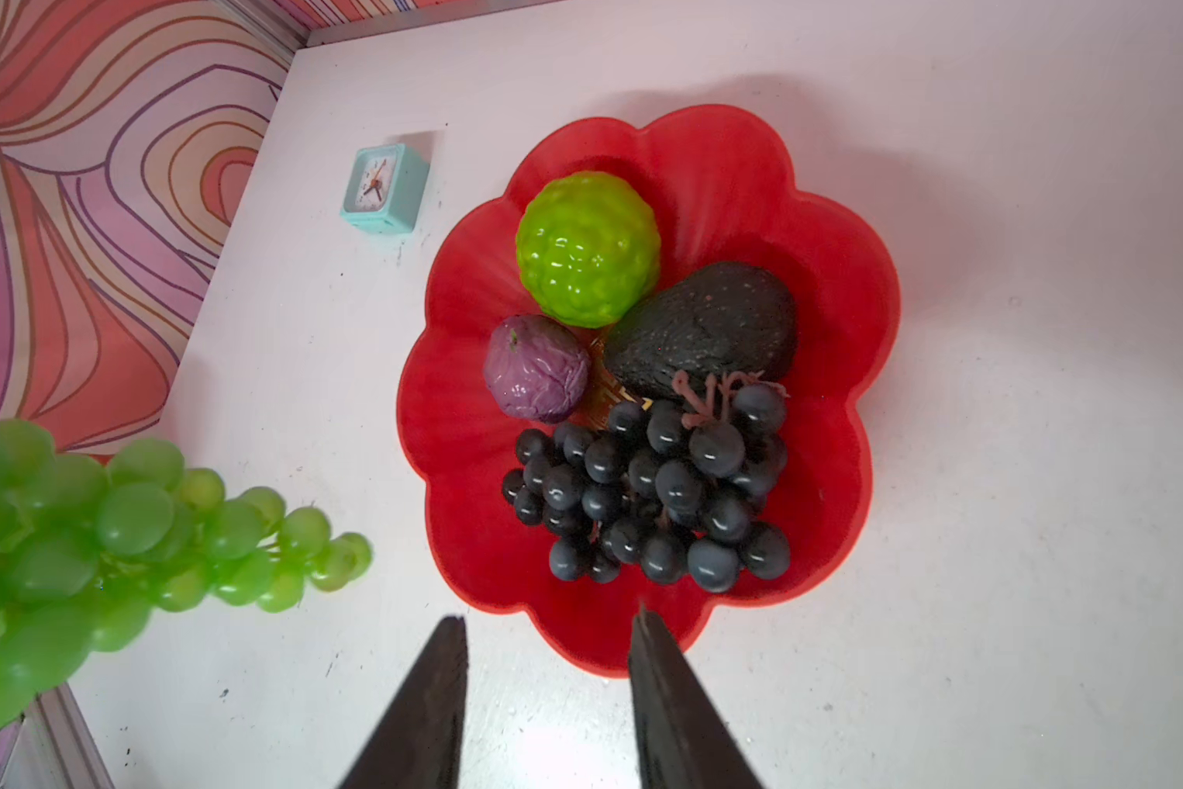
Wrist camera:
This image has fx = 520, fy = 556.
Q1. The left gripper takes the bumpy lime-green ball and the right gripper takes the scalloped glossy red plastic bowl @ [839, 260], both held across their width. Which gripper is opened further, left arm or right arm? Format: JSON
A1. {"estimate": "right arm"}

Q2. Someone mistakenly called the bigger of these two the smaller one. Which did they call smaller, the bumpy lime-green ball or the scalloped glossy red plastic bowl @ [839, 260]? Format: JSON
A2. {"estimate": "the scalloped glossy red plastic bowl"}

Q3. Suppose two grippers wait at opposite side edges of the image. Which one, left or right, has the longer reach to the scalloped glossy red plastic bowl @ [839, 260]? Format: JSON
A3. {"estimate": "left"}

